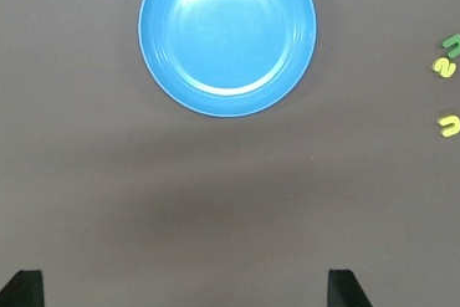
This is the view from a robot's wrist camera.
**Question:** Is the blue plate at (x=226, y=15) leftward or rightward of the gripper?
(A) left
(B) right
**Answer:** B

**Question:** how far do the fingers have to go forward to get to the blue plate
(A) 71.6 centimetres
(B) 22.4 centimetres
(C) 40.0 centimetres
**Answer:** C

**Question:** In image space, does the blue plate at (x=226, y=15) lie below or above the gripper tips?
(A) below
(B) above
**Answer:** B

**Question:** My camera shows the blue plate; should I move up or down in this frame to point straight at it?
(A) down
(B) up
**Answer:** B

